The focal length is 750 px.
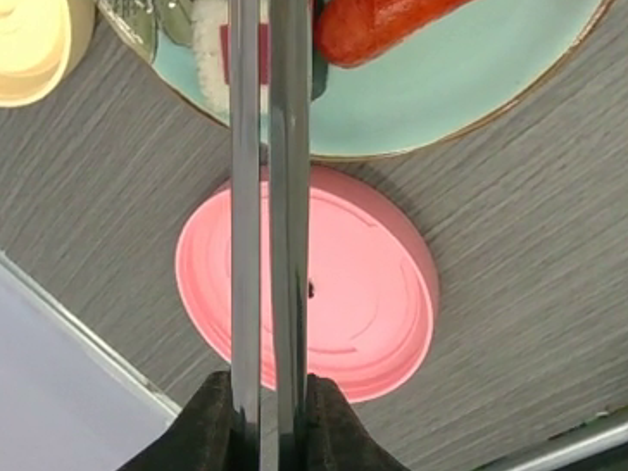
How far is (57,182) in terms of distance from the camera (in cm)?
37.6

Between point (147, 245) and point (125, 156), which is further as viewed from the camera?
point (147, 245)

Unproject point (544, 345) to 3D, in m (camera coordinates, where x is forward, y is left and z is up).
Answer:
(0.331, -0.101, -0.049)

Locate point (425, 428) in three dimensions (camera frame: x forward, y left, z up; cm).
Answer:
(38.3, -5.7, -10.0)

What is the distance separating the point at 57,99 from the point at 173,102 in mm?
62

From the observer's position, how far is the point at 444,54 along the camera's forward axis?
10.26 inches

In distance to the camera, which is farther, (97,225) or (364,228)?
(97,225)

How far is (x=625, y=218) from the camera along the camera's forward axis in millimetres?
288

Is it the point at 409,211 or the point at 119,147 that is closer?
the point at 409,211

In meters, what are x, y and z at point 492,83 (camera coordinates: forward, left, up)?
(0.256, -0.059, 0.050)

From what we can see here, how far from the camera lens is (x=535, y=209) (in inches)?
11.75

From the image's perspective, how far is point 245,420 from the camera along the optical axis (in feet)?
0.371

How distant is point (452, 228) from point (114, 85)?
0.160 meters

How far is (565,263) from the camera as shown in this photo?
1.005ft

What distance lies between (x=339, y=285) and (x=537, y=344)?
92mm

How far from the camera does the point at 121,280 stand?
0.399 m

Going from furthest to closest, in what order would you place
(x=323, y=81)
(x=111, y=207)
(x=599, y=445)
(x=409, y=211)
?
(x=111, y=207)
(x=599, y=445)
(x=409, y=211)
(x=323, y=81)

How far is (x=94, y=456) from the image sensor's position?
48.3 cm

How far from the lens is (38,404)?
1.566 ft

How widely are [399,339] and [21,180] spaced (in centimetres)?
21.0

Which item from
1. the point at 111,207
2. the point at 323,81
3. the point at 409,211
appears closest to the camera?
the point at 323,81

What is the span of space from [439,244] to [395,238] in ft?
0.089

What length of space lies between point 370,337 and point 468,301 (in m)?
0.051
